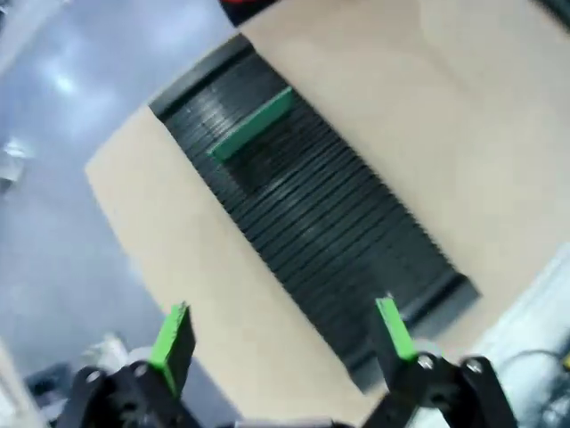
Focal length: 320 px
Could you figure out which of the spot at (x=251, y=123) and pixel (x=171, y=113) is farther away? Answer: pixel (x=171, y=113)
is the spot at (x=338, y=242) more distant from the lens than pixel (x=98, y=23)
Reply YES or NO. Answer: NO
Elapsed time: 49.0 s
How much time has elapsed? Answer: The elapsed time is 49.0 s.
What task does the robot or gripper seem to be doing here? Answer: Probably picking up or placing a green piece
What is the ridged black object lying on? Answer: The ridged black object is lying on a tan, cardboard-like surface.
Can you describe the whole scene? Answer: A long black ridged tray or rack lies on a tan surface, with a thin green piece standing on it near one end. Two dark gripper fingers with bright green tips reach in from the bottom of the view. A blurry grey-blue area is visible on the left, with some unclear clutter around the edges.
